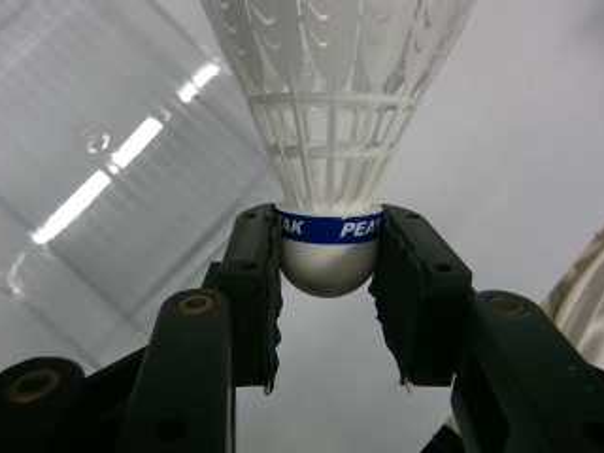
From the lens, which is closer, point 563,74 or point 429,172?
point 429,172

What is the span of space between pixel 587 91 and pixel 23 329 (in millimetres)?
454

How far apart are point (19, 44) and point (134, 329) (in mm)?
210

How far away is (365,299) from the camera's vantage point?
297mm

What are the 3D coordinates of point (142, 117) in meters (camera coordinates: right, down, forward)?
(-0.111, -0.075, 0.281)

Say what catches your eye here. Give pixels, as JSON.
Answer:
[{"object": "white plastic shuttlecock", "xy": [333, 142]}]

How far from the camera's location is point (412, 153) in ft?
1.011

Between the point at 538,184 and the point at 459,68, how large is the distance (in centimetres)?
10.8

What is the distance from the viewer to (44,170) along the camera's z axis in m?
0.270

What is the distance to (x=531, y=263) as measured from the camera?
0.318 metres

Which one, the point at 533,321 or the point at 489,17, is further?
the point at 489,17

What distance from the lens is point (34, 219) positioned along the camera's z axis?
26.8 cm

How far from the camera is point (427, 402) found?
11.81 inches

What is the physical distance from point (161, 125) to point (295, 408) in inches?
8.62

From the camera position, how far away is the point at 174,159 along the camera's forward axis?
282 millimetres

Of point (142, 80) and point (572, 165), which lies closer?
point (142, 80)

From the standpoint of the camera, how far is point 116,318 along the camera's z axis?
27.2cm

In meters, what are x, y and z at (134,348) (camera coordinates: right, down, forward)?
(-0.113, 0.082, 0.273)
